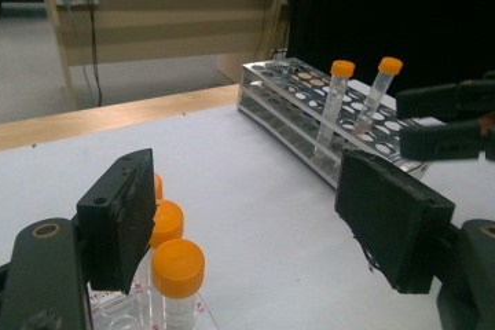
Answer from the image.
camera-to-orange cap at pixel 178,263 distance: 115mm
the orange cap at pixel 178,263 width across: 20mm
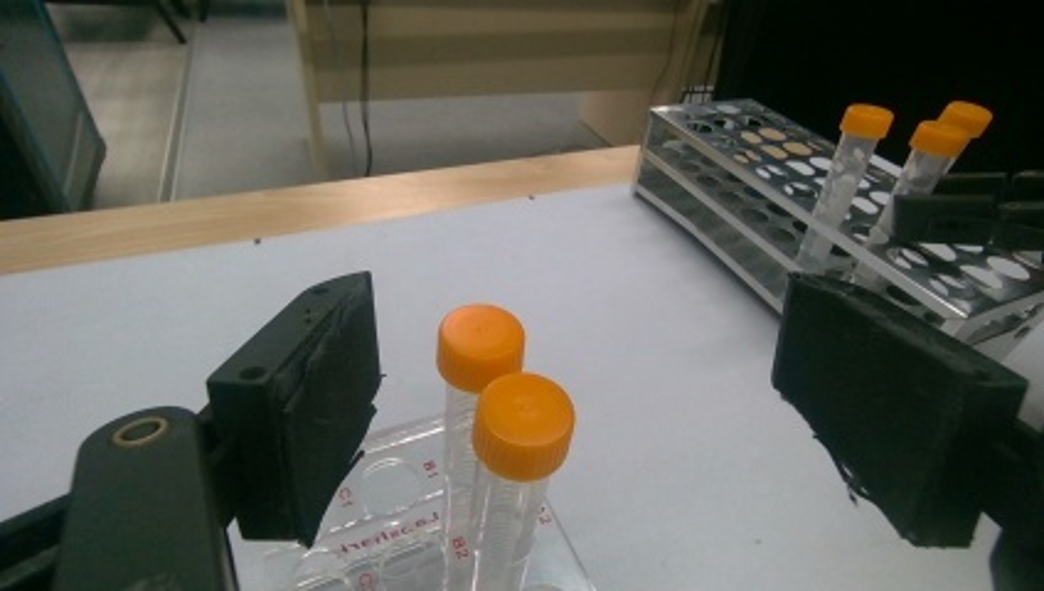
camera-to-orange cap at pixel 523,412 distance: 110mm
